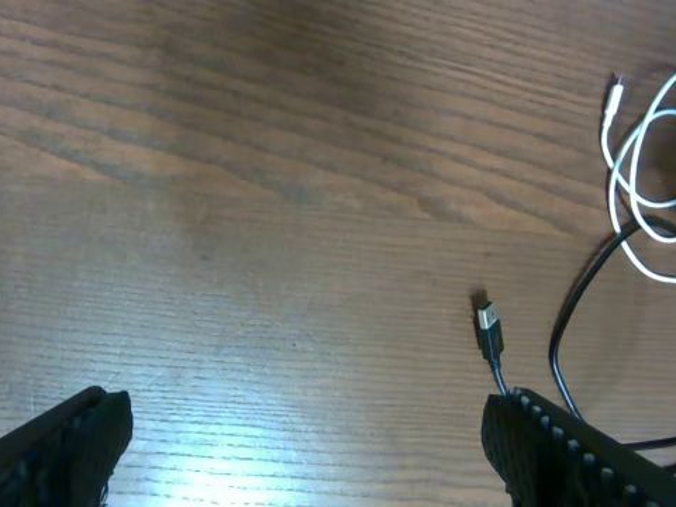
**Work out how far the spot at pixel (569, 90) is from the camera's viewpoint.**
29.5 cm

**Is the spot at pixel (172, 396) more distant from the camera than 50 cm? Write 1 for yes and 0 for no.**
0

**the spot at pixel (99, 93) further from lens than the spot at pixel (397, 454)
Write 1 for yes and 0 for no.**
0

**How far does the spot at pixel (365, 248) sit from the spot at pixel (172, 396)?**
13.1 cm

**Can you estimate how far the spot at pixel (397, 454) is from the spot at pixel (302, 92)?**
21.4 cm

